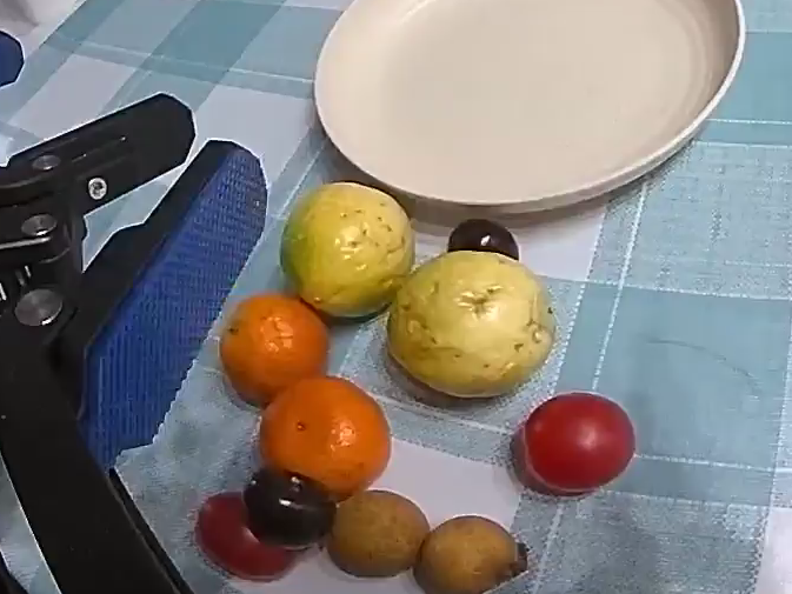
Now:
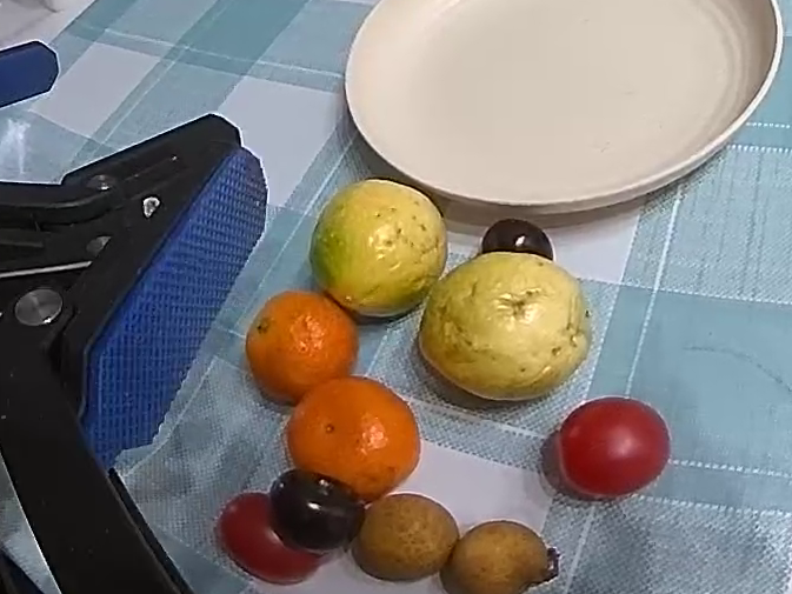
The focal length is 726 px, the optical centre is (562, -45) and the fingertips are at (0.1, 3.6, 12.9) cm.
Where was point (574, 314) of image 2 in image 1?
[536, 311]
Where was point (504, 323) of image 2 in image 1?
[466, 320]
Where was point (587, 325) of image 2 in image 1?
[550, 321]
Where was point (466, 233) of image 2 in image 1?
[433, 233]
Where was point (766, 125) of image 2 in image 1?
[729, 120]
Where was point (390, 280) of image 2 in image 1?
[356, 280]
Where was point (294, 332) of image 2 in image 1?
[265, 332]
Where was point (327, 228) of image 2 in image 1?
[296, 230]
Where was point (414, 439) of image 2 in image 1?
[384, 436]
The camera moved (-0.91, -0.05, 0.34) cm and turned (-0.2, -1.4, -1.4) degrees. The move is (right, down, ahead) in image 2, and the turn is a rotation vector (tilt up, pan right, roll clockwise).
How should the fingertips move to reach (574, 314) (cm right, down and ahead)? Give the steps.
Match in image 1: (536, 311)
Lens distortion: too large to triangulate
Depth by eye ≈ 19.2 cm
Right of the camera ≈ 0.3 cm
Down from the camera ≈ 10.4 cm
Offset = (right, down, depth) - fingertips = (0.3, 10.4, 19.2) - (0.1, 3.6, 12.9) = (0.2, 6.8, 6.3) cm
Between the fingers? no
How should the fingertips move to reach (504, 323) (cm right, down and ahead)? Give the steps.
Match in image 1: (466, 320)
Lens distortion: too large to triangulate
Depth by eye ≈ 18.3 cm
Right of the camera ≈ -1.6 cm
Down from the camera ≈ 10.2 cm
Offset = (right, down, depth) - fingertips = (-1.6, 10.2, 18.3) - (0.1, 3.6, 12.9) = (-1.7, 6.6, 5.4) cm
Between the fingers? no
